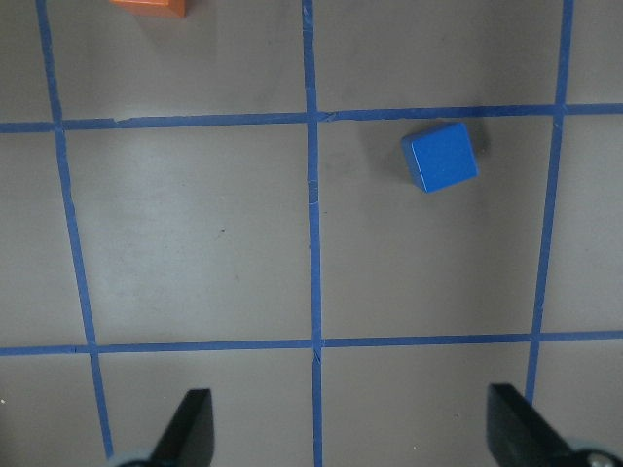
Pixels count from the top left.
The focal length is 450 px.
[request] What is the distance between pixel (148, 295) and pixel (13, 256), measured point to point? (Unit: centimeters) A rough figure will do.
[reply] approximately 14 cm
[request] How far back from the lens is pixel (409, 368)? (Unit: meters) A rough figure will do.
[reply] approximately 0.50 m
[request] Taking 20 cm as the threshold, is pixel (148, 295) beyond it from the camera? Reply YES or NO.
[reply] YES
